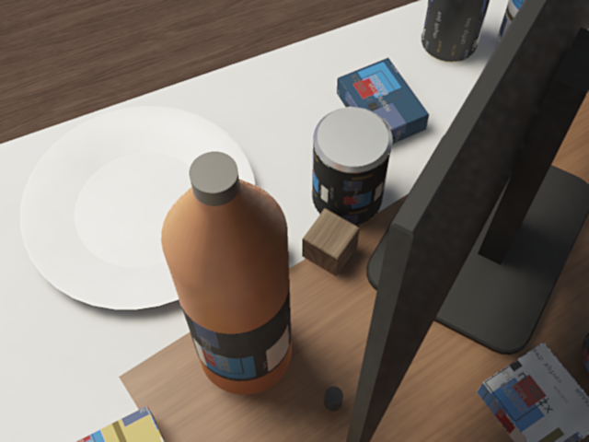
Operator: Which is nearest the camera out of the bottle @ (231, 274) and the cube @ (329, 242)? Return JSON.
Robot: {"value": "bottle"}
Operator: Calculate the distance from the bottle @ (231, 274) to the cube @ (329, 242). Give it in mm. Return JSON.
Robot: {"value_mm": 252}
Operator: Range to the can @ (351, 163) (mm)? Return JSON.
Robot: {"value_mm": 719}
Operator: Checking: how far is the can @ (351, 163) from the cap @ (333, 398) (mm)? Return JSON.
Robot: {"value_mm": 211}
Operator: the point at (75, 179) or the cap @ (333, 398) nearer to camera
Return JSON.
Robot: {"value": "cap @ (333, 398)"}
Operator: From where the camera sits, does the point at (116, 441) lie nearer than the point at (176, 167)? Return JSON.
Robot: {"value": true}
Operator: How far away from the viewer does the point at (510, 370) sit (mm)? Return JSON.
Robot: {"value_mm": 707}
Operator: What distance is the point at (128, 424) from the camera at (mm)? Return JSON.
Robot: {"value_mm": 680}
